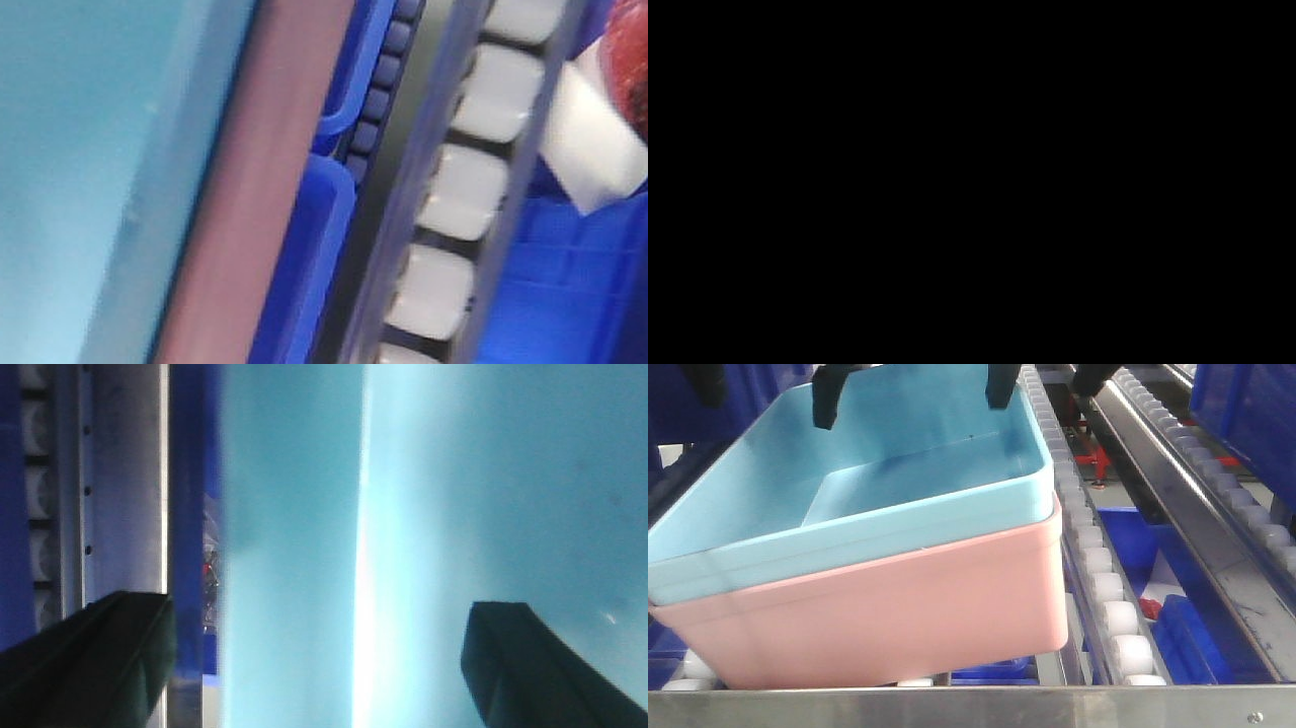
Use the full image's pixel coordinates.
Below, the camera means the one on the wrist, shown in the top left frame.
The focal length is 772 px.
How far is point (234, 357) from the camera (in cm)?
20.5
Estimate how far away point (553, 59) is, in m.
0.264
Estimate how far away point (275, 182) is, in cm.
17.6
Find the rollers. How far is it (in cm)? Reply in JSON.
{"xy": [431, 299], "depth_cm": 25.5}
